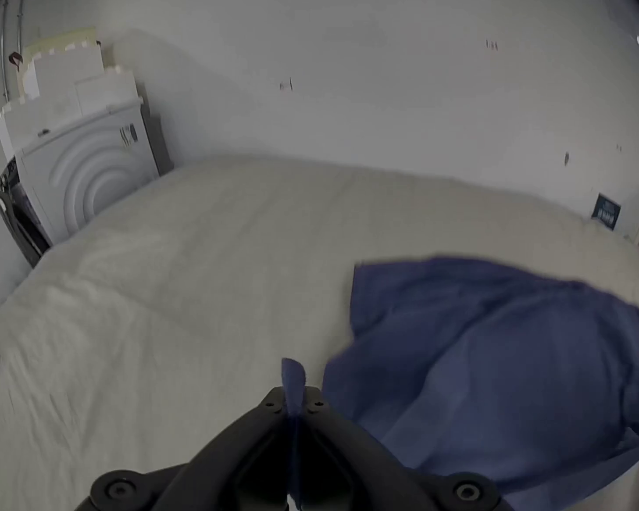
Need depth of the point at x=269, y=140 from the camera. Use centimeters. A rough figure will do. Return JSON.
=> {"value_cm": 84}
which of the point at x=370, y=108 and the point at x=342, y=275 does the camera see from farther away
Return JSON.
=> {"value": "point at x=370, y=108"}
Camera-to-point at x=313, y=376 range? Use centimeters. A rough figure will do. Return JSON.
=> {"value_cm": 21}
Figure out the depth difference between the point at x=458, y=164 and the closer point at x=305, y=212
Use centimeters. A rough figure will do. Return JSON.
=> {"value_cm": 23}
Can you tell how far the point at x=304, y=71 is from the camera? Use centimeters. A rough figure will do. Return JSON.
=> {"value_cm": 66}
